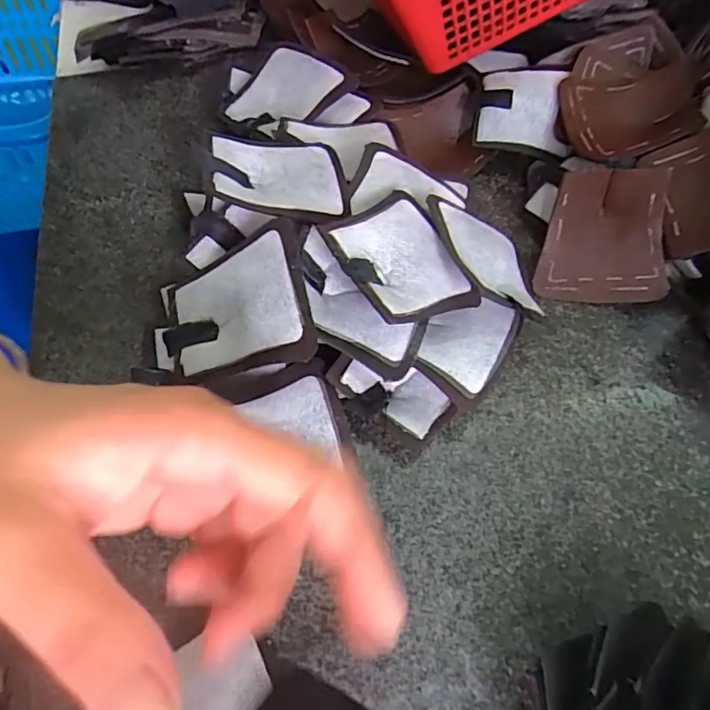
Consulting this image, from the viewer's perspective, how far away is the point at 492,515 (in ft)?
0.871

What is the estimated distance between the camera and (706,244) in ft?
0.976

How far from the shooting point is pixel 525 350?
31.2cm

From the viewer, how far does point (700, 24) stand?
39.0cm

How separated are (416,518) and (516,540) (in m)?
0.049

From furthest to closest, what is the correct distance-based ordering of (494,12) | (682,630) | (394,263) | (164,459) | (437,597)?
(494,12), (394,263), (437,597), (682,630), (164,459)

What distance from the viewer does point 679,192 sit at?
1.050 feet

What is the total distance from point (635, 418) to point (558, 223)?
12.1 centimetres

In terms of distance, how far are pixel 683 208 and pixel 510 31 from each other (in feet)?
0.547

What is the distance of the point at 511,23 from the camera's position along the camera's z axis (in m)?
0.356

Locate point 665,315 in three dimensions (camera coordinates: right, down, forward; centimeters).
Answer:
(19.1, -2.4, 32.9)

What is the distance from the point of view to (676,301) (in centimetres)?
33.7

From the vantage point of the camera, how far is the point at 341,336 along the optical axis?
262 millimetres

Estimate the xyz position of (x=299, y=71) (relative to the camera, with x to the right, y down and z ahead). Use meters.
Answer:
(-0.038, -0.195, 0.367)

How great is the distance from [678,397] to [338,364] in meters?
0.194

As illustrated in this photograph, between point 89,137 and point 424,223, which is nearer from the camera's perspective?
point 424,223

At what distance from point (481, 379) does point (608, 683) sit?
0.136 meters

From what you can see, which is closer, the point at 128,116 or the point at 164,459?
the point at 164,459

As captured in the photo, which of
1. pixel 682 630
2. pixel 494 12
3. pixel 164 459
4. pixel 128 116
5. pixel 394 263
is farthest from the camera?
pixel 128 116

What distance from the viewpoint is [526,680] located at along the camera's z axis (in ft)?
0.763

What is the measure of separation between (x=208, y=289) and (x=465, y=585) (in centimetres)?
19.2

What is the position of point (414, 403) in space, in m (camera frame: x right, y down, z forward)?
(0.032, 0.026, 0.285)

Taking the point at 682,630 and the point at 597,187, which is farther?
the point at 597,187
